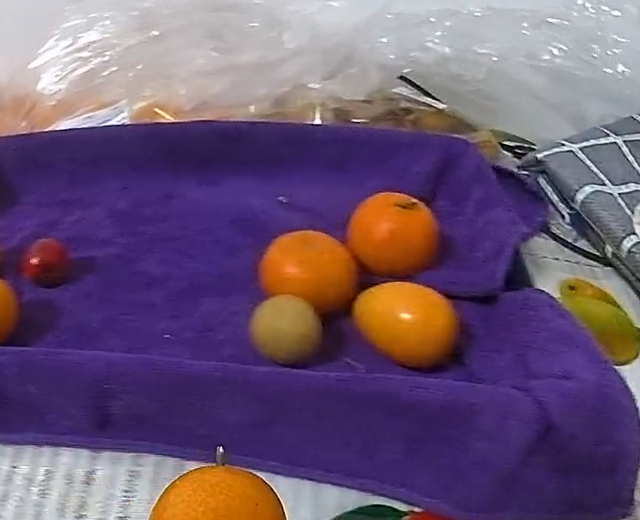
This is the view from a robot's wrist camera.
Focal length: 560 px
Q: Say the depth of the spot at pixel (572,80).
A: ~13.1 inches
Q: Say the depth of the spot at pixel (599,139).
A: ~13.2 inches
Q: Say the depth of the spot at pixel (36,443).
A: ~7.0 inches
Q: Say the depth of the spot at pixel (303,87).
A: ~13.7 inches
